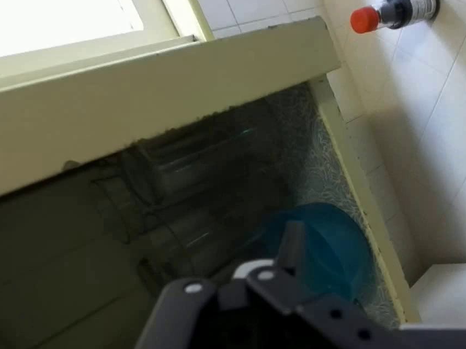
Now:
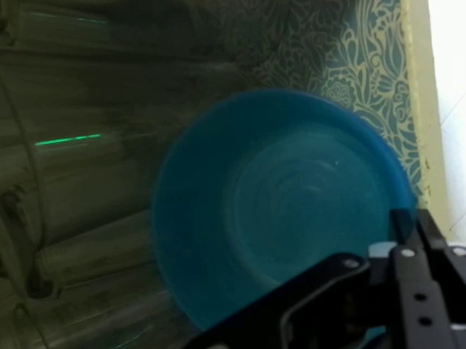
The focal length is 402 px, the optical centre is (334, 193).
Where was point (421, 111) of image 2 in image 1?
[355, 188]
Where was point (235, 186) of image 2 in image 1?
[273, 241]
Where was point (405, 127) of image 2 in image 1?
[350, 196]
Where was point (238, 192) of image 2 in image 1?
[275, 244]
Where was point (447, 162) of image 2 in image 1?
[436, 153]
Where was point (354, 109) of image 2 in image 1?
[325, 187]
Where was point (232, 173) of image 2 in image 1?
[270, 235]
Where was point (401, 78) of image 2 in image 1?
[341, 174]
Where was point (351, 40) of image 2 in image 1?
[314, 155]
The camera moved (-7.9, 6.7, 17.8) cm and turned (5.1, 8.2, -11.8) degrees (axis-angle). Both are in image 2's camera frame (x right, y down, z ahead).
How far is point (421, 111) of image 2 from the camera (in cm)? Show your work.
Match in image 1: (355, 188)
Lens distortion: small
Without the rotation = (355, 188) rotated by (-5.1, -8.2, 11.8) degrees = (295, 222)
Disparity in x = 295 - 421 = -126 px
Pixels from centre = 295 - 334 = -39 px
Depth = (focal length * move right - pixels from centre * move ahead) / disparity = (402 * (-7.9) - (-39) * 17.8) / (-126) = (-3175.8 - (-694.2)) / (-126) = -2481.6 / (-126) = 19.7 cm
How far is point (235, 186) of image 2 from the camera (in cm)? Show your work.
Match in image 1: (273, 241)
Lens distortion: small
Without the rotation = (273, 241) rotated by (-5.1, -8.2, 11.8) degrees = (199, 260)
Disparity in y = 260 - 186 = 74 px
Pixels from centre = 260 - 193 = 67 px
Depth = (focal length * move down - pixels from centre * move ahead) / disparity = (402 * 6.7 - 67 * 17.8) / 74 = (2693.4 - 1192.6) / 74 = 1500.8 / 74 = 20.3 cm
